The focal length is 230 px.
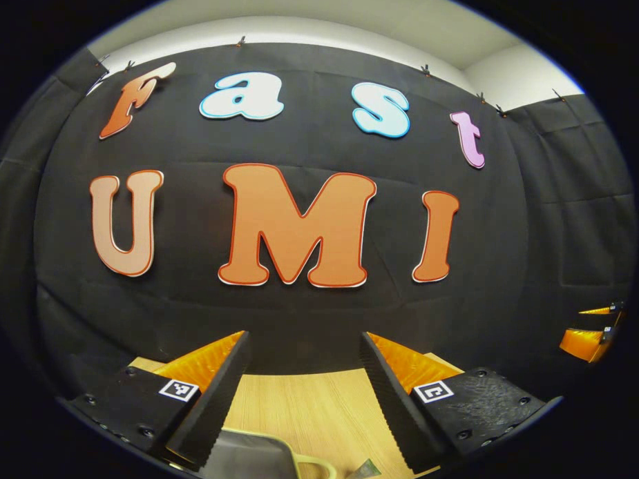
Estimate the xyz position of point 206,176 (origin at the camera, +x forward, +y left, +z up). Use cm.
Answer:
(47.1, 27.6, 17.8)

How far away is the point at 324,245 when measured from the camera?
0.532 m

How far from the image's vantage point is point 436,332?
27.08 inches

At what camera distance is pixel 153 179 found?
43.1 centimetres

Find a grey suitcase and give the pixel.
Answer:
[253,461]

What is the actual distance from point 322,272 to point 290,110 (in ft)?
1.599

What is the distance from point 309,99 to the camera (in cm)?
48.6

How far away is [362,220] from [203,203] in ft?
1.311

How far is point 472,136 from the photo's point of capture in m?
0.612

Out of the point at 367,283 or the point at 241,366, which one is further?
the point at 367,283

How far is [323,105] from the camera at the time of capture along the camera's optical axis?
0.503 m

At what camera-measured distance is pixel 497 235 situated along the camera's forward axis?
2.317 feet

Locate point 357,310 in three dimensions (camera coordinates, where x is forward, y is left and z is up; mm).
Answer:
(591, -110, -227)

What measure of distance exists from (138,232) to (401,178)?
2.414ft

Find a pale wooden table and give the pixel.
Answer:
[315, 409]

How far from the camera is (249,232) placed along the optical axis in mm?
501

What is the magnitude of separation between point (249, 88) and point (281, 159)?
292mm

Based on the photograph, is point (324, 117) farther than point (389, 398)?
Yes

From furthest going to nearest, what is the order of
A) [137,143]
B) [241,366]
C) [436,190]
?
1. [436,190]
2. [137,143]
3. [241,366]
